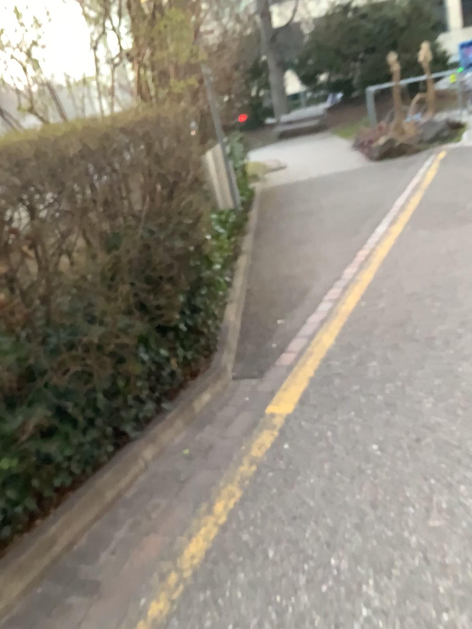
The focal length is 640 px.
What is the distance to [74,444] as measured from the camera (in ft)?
8.41

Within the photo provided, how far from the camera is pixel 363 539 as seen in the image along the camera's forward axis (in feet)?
6.83

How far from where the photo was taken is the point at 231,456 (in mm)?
2801

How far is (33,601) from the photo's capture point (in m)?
2.14

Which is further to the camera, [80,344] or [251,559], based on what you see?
[80,344]

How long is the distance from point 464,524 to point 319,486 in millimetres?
571

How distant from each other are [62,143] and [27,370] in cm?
86

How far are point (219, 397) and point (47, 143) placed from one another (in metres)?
1.59

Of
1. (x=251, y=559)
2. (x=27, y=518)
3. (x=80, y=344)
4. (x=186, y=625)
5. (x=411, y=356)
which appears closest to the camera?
(x=186, y=625)

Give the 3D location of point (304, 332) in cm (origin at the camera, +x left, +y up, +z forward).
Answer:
(-44, -12, 407)

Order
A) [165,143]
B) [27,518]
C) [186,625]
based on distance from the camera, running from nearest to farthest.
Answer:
[186,625] < [27,518] < [165,143]

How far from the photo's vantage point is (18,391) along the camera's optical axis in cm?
226

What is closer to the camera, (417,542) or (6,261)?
(417,542)

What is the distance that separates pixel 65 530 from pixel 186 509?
0.46 m

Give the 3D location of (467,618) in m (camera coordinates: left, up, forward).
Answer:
(-0.62, -0.81, 1.68)

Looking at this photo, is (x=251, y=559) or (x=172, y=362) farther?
(x=172, y=362)

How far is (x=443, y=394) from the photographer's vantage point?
113 inches

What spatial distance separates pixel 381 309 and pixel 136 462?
2.08 m

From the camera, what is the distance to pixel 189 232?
344 cm

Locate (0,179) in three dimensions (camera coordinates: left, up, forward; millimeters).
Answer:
(799, 459, 2165)

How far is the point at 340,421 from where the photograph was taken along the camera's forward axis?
2877mm

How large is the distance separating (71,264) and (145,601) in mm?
1236

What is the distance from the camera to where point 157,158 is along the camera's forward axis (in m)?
3.08
